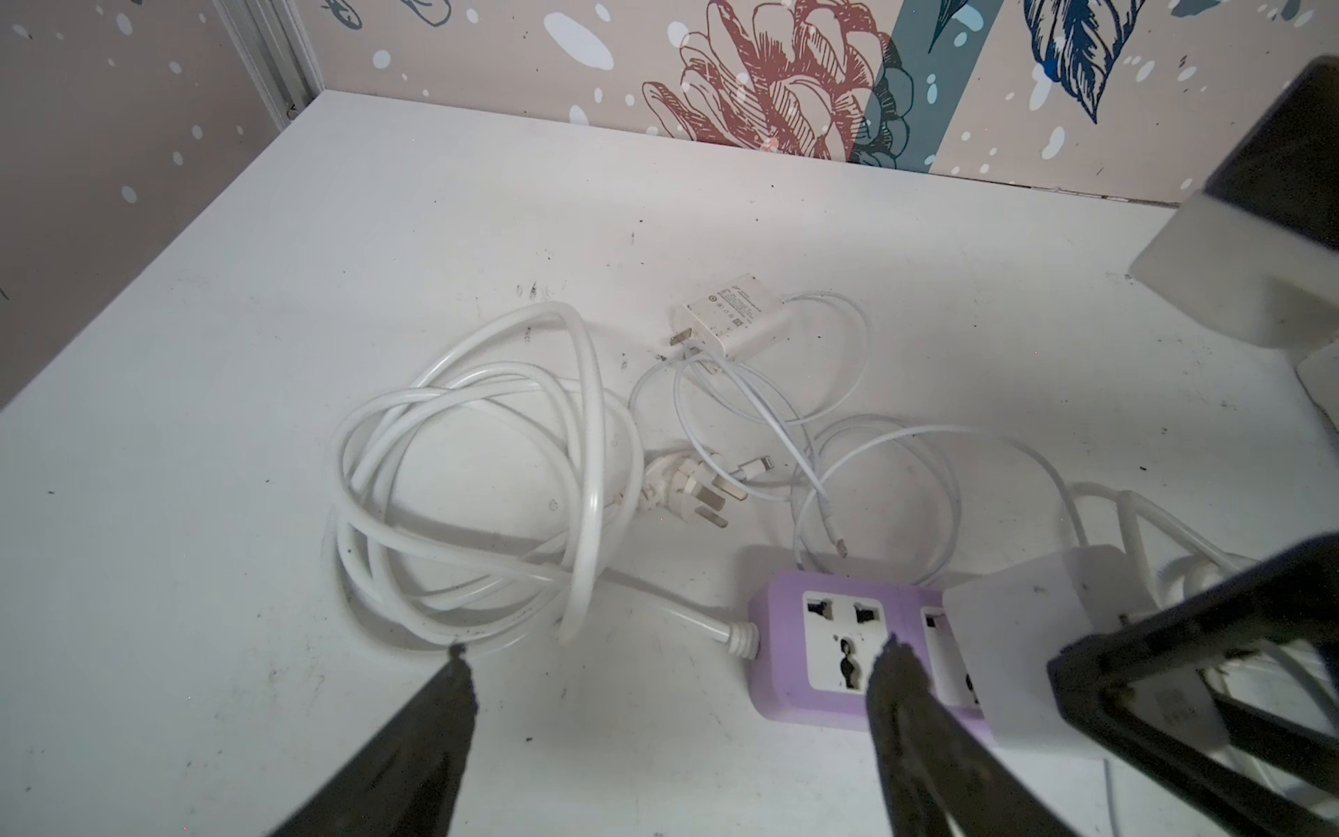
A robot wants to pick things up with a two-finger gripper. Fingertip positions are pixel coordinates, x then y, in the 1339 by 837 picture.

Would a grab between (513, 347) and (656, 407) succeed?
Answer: Yes

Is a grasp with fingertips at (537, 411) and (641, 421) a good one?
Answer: Yes

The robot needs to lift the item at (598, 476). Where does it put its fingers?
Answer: [[551, 418], [628, 416]]

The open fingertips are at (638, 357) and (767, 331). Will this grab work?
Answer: No

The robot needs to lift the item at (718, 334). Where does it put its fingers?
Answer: [[658, 335], [793, 340]]

